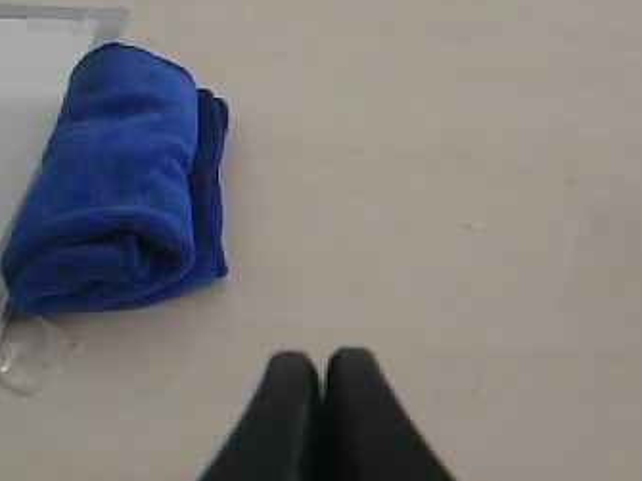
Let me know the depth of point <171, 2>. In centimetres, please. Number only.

60.1

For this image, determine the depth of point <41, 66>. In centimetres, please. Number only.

53.2

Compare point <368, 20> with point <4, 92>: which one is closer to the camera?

point <4, 92>

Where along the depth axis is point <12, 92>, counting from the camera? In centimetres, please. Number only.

51.0

